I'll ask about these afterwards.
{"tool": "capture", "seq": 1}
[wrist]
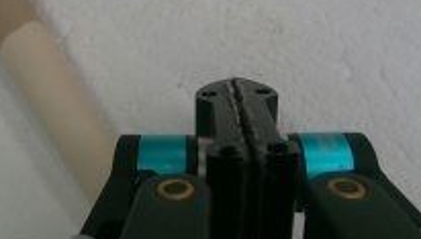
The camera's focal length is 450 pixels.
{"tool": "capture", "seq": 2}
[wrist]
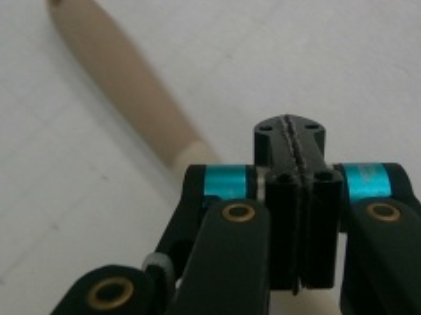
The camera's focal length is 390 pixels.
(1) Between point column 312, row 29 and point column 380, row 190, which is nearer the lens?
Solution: point column 380, row 190
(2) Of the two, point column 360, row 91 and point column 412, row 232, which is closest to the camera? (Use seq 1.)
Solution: point column 412, row 232
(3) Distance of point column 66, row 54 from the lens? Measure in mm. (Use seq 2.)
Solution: 183
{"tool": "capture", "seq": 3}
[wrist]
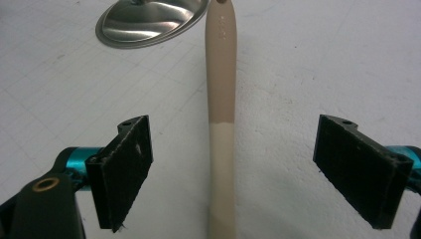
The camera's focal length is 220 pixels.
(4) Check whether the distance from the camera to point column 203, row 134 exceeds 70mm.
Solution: yes
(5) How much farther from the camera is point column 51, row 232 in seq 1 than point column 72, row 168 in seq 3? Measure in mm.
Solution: 39
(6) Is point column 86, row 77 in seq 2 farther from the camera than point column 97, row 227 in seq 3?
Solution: yes
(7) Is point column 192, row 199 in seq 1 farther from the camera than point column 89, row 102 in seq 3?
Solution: no
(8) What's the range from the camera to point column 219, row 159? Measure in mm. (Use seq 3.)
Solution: 134
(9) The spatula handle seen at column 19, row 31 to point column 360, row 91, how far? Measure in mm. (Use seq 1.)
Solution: 99
